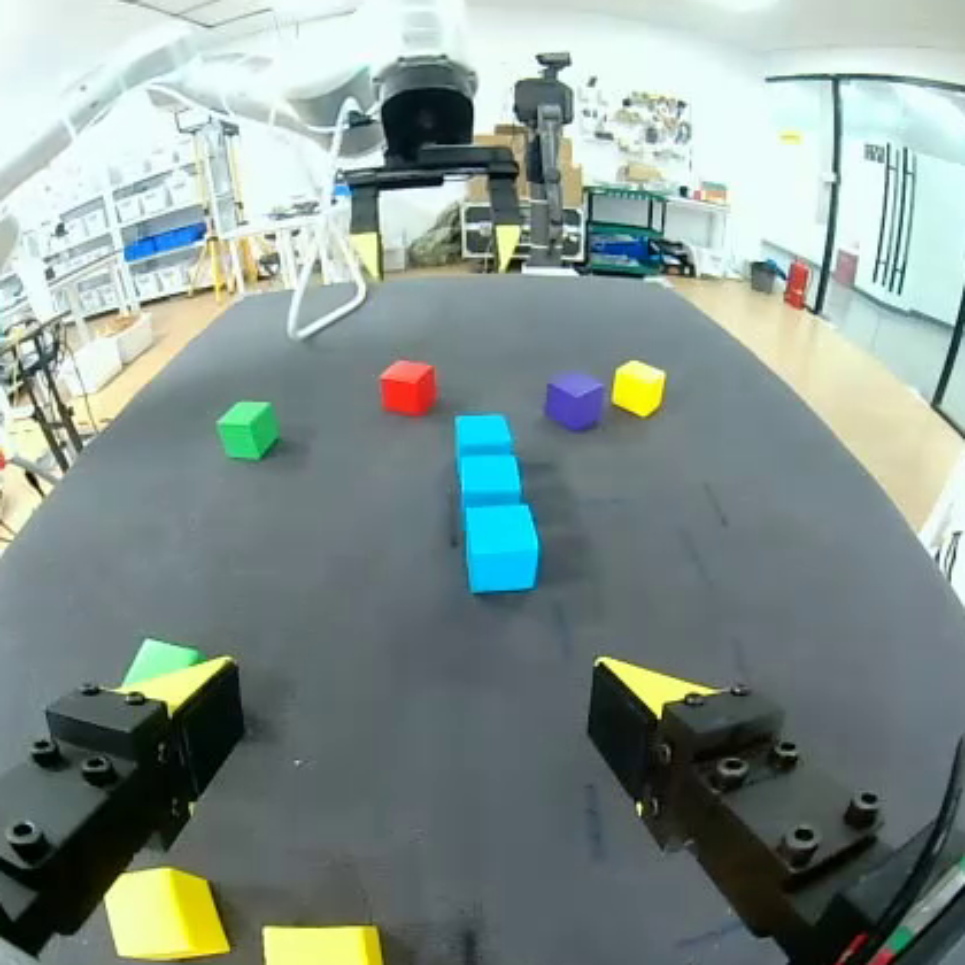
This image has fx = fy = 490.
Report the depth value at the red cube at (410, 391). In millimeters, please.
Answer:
349 mm, roughly.
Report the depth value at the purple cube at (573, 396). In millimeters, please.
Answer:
318 mm, roughly.
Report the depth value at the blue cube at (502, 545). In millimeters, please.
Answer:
211 mm, roughly.
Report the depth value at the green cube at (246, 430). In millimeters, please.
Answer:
312 mm, roughly.
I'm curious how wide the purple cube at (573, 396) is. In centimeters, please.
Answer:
roughly 4.2 cm
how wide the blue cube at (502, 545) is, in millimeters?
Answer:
Approximately 32 mm.
